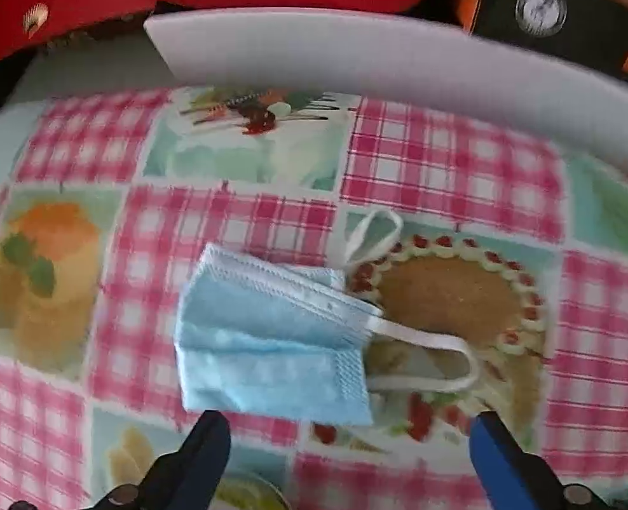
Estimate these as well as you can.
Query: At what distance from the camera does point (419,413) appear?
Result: 16.4 centimetres, roughly.
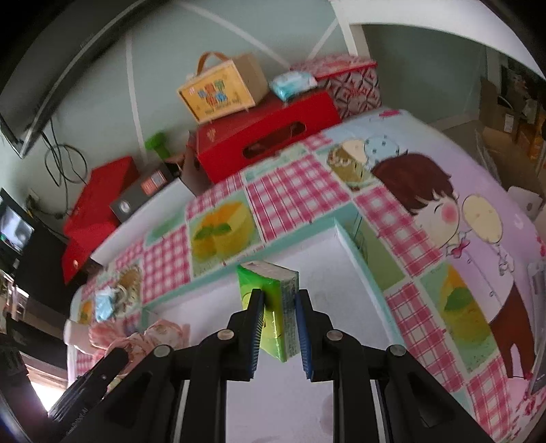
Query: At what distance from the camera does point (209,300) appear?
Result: 24.7 centimetres, roughly.
